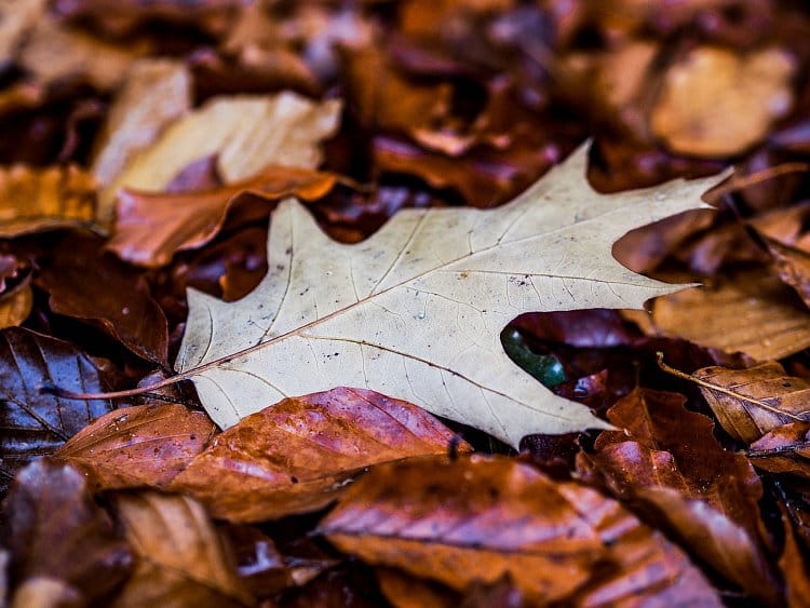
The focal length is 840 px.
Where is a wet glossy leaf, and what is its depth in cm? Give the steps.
Position in the image: (307, 451)
Endpoints: (173, 488), (432, 417)
Size in pixels = √((432 − 173)² + (488 − 417)²) = 269 px
Actual size ≈ 5.8 cm
Depth = focal length × actual size ÷ size in pixels = 840 × 5.8 ÷ 269 = 18.1 cm
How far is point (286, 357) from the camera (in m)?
0.195
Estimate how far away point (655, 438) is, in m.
0.194
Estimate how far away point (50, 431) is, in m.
0.196
